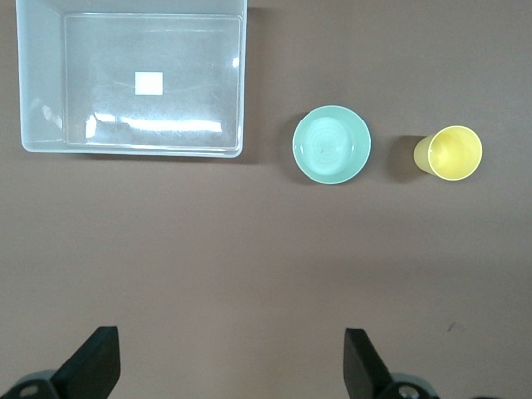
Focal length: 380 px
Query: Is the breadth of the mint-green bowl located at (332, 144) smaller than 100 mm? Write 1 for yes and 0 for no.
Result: 0
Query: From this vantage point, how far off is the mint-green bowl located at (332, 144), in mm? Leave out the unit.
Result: 632
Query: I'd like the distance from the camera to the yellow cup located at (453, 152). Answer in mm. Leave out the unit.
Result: 592
